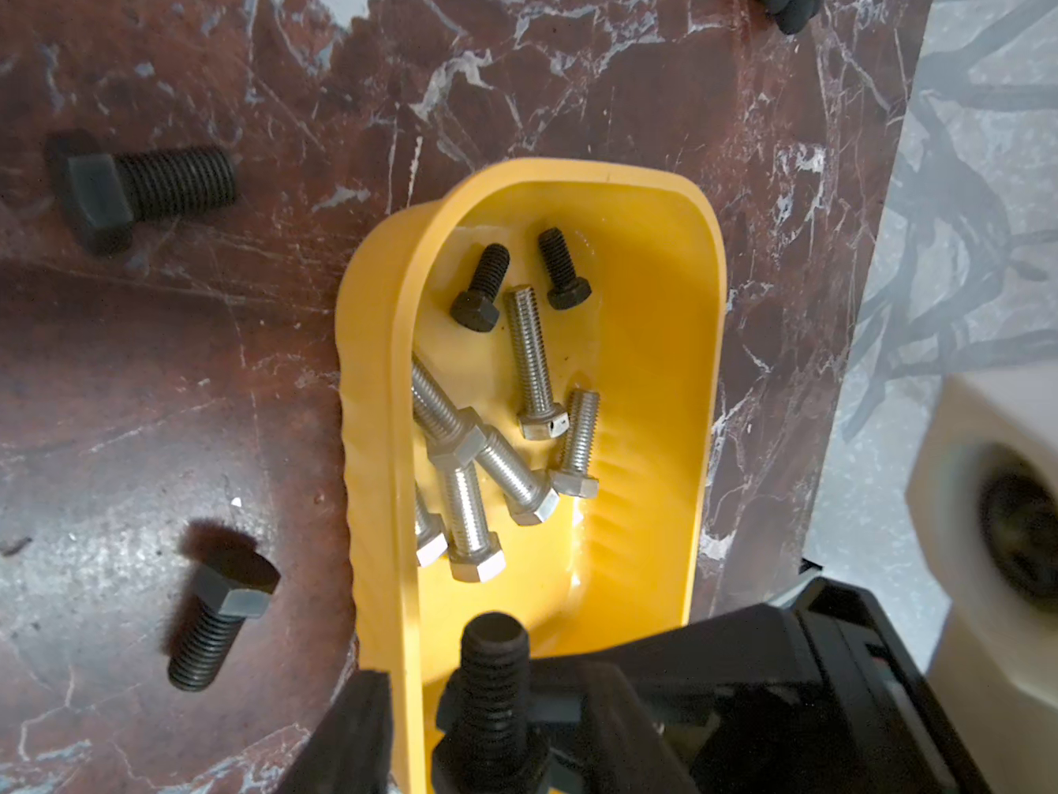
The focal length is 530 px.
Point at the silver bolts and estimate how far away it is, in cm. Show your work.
Position in the image: (533, 359)
Endpoints: (511, 297), (548, 437)
Size in pixels = sqrt((548 - 511)^2 + (437 - 297)^2) = 145 px
Real size ≈ 6.1 cm
Depth = focal length * real size / size in pixels = 530 * 6.1 / 145 = 22.3 cm
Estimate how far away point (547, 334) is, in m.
0.255
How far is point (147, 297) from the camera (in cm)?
15.2
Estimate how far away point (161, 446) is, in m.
0.162
